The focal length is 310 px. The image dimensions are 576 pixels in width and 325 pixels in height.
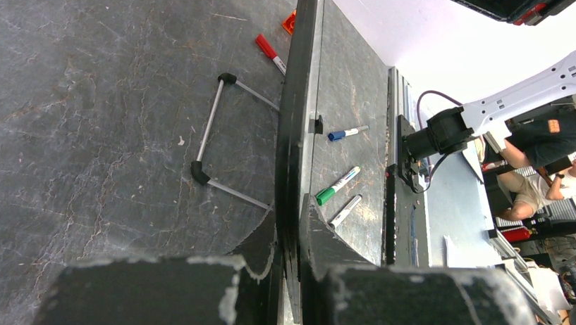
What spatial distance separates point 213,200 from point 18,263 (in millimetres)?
152

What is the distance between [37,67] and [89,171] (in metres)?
0.093

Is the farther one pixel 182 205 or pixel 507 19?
pixel 182 205

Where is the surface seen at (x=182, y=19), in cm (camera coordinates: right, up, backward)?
(-12.8, 17.4, -37.2)

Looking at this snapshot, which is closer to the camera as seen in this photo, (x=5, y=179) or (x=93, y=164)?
(x=5, y=179)

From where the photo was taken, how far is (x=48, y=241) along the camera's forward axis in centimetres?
21.2

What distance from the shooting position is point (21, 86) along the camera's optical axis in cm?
23.5

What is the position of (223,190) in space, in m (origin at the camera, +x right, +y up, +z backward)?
(-0.068, -0.030, -0.324)

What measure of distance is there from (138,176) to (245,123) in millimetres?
150

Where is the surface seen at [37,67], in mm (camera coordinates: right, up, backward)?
(-199, 76, -247)

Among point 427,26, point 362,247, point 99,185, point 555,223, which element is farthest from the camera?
point 555,223

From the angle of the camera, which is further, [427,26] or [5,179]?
[427,26]

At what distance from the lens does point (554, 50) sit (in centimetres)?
75.9

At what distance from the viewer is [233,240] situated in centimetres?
31.0

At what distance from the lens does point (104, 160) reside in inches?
10.08

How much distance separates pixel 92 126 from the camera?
0.259m

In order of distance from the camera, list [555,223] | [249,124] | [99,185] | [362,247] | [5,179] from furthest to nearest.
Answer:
1. [555,223]
2. [362,247]
3. [249,124]
4. [99,185]
5. [5,179]

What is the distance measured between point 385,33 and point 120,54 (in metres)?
0.700

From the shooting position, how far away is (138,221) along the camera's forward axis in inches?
10.07

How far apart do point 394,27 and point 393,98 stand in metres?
0.191

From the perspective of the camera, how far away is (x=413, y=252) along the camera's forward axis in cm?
54.5

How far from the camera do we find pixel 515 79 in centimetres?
83.9

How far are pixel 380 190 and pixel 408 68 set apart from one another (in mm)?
486
